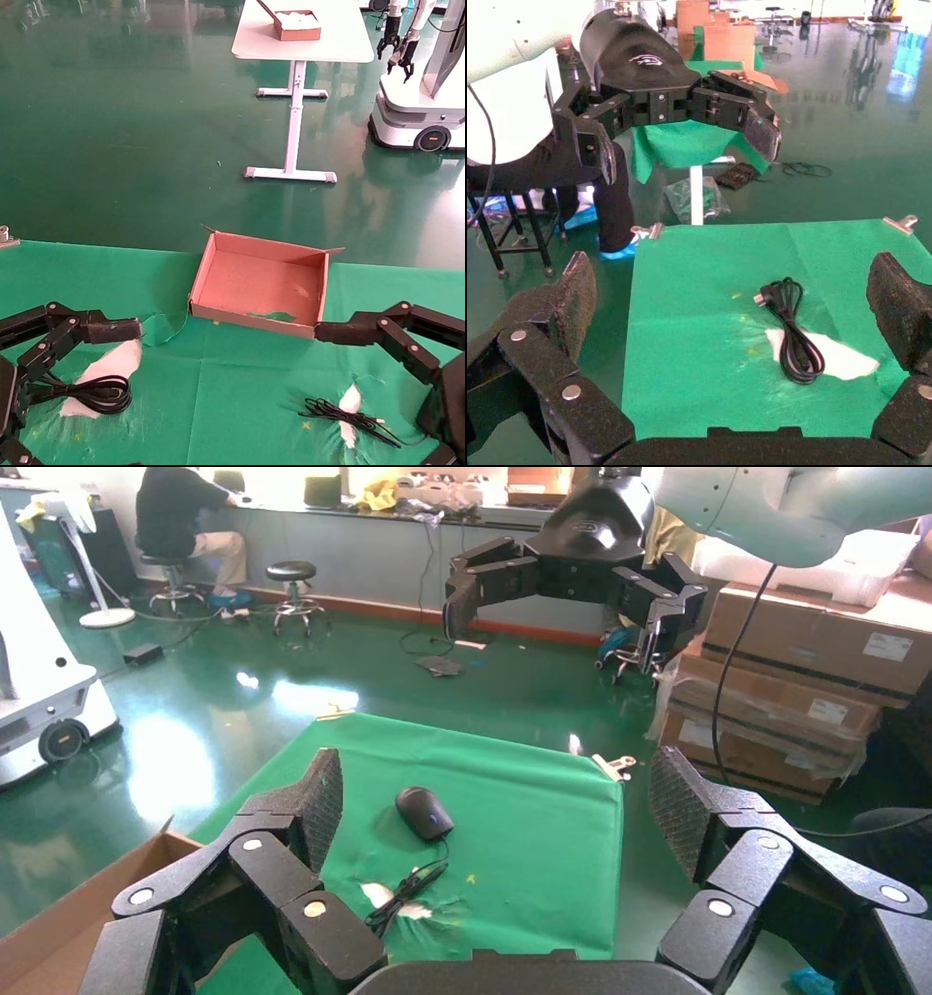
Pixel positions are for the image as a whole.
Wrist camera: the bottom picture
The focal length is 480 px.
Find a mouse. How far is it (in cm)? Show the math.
Position in the image: (421, 813)
Edges: (406, 788), (442, 840)
Size in the image = √((442 − 406)² + (840 − 788)²) = 63 px
Physical size ≈ 9.3 cm
Distance from the camera = focal length × physical size / size in the image = 480 × 9.3 / 63 = 70.9 cm
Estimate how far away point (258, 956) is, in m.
0.522
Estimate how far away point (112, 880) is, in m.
0.555
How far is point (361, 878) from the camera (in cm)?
61.0
